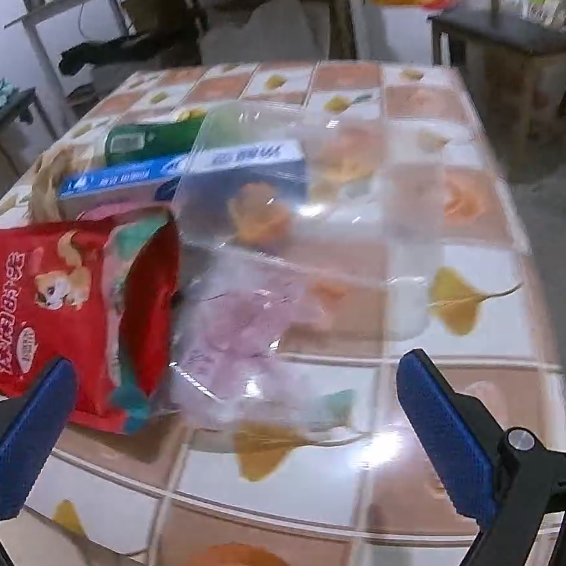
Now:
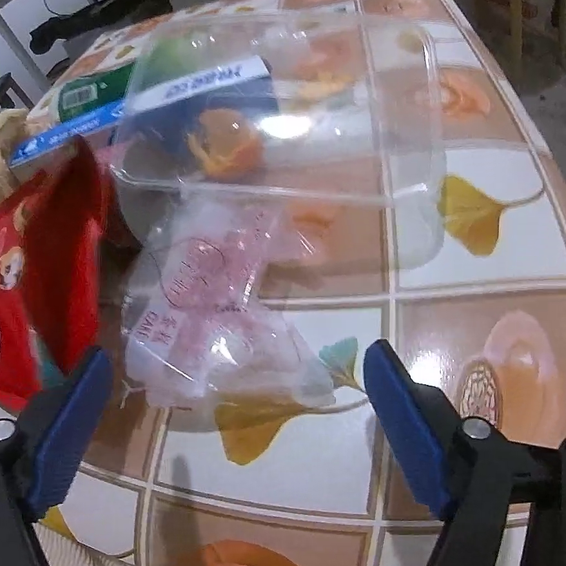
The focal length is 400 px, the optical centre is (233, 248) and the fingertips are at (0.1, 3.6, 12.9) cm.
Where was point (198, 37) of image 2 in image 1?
[245, 112]
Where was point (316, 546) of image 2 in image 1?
[307, 552]
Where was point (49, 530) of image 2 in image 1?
[54, 531]
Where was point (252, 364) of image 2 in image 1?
[271, 400]
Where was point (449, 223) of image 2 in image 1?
[436, 307]
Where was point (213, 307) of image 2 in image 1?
[244, 352]
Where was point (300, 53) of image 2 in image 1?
[329, 141]
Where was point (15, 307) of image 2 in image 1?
[59, 325]
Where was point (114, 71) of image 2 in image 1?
[160, 125]
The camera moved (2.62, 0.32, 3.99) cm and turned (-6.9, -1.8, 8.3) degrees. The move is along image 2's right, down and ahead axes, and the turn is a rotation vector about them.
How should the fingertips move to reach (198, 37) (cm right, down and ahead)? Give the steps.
Same point in image 1: (245, 112)
Lens distortion: too large to triangulate
Estimated depth ≈ 27.1 cm
Right of the camera ≈ -2.6 cm
Down from the camera ≈ -16.0 cm
Offset = (right, down, depth) - fingertips = (-2.6, -16.0, 27.1) - (0.1, 3.6, 12.9) = (-2.7, -19.6, 14.2) cm
Between the fingers? no
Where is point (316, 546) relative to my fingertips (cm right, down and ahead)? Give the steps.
Same point in image 1: (307, 552)
Lens distortion: too large to triangulate
Estimated depth ≈ 11.4 cm
Right of the camera ≈ 3.1 cm
Down from the camera ≈ 11.0 cm
Offset = (right, down, depth) - fingertips = (3.1, 11.0, 11.4) - (0.1, 3.6, 12.9) = (3.0, 7.4, -1.5) cm
Between the fingers? no
